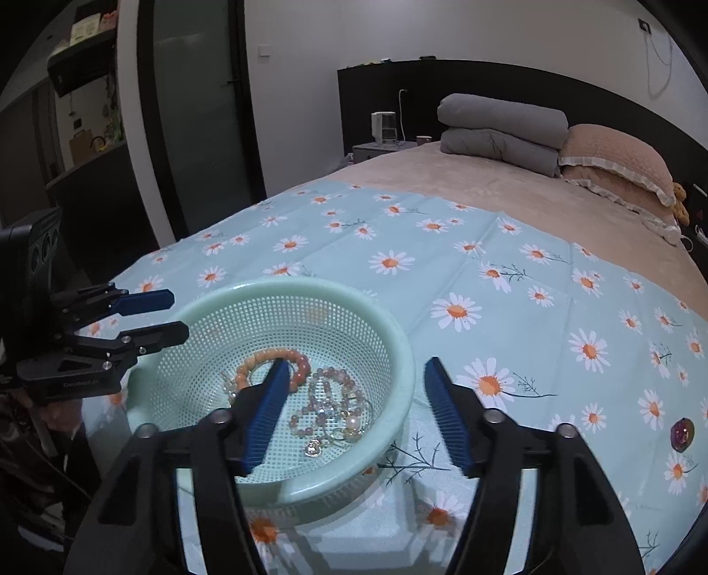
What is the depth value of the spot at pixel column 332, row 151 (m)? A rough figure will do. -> I'd estimate 2.00 metres.
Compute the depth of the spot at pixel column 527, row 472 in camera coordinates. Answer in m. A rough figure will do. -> It's about 0.15 metres away.
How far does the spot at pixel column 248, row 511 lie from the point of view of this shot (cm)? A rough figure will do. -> I'd estimate 14 centimetres.
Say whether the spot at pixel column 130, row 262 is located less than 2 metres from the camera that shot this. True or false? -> true
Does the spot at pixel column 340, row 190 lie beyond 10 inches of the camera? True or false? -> true
